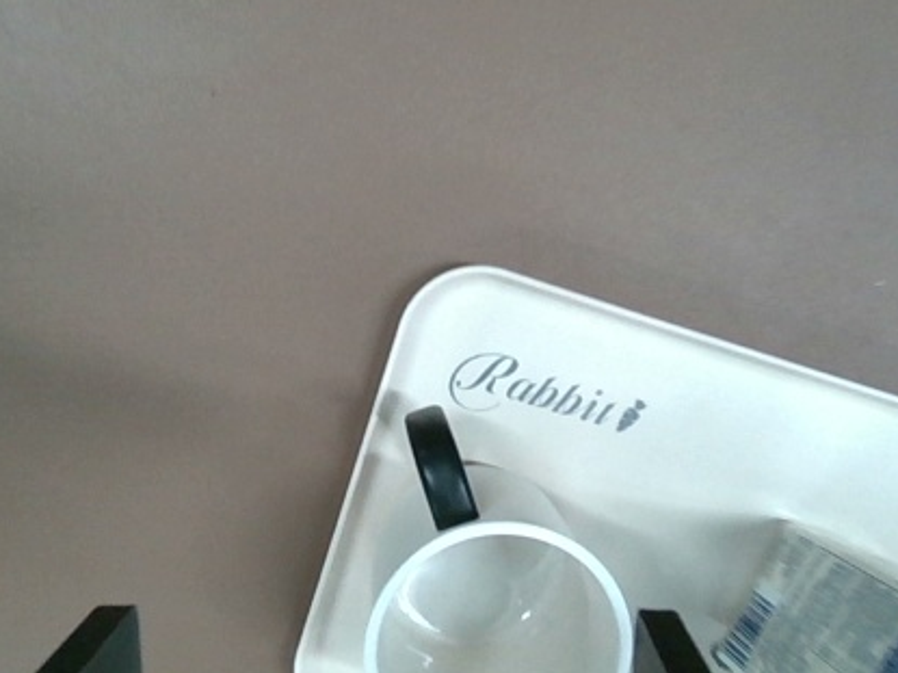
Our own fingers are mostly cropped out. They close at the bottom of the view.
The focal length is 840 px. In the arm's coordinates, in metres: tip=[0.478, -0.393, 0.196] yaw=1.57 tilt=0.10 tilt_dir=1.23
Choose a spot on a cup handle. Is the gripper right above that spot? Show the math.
Cup handle: at (429, 436)
Spot straight below the gripper: (374, 429)
Offset right in the picture ≈ 0.019 m
Offset up in the picture ≈ 0.010 m
Picture right, in the arm's axes = (cos(yaw), sin(yaw)) = (cos(1.57), sin(1.57)) = (0.001, 1.000)
Picture up, in the arm's axes = (-sin(yaw), cos(yaw)) = (-1.000, 0.001)
Move = offset right × picture right + offset up × picture up = 0.019 × (0.001, 1.000) + 0.010 × (-1.000, 0.001) = (-0.010, 0.019) m
New position = tip + move = (0.478, -0.393) + (-0.010, 0.019) = (0.468, -0.374) m
Distance to move = √((-0.010)² + 0.019²) = 0.021 m
Lined up (within 0.02 m)? 0.021 ≥ 0.02, so no
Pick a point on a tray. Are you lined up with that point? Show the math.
Tray: at (676, 442)
Spot straight below the gripper: (374, 429)
Offset right in the picture ≈ 0.136 m
Offset up in the picture ≈ -0.013 m
Picture right, in the arm's axes = (cos(yaw), sin(yaw)) = (cos(1.57), sin(1.57)) = (0.001, 1.000)
Picture up, in the arm's axes = (-sin(yaw), cos(yaw)) = (-1.000, 0.001)
Move = offset right × picture right + offset up × picture up = 0.136 × (0.001, 1.000) + (-0.013) × (-1.000, 0.001) = (0.013, 0.136) m
New position = tip + move = (0.478, -0.393) + (0.013, 0.136) = (0.491, -0.257) m
Distance to move = √(0.013² + 0.136²) = 0.137 m
Lined up (within 0.02 m)? 0.137 ≥ 0.02, so no
